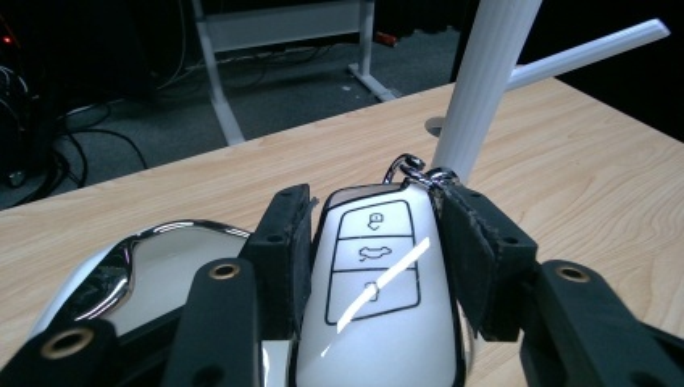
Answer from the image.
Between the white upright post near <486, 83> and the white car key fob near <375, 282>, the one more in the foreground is the white car key fob.
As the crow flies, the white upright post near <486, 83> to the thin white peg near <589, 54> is 4 centimetres.
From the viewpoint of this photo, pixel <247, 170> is 38 centimetres away.
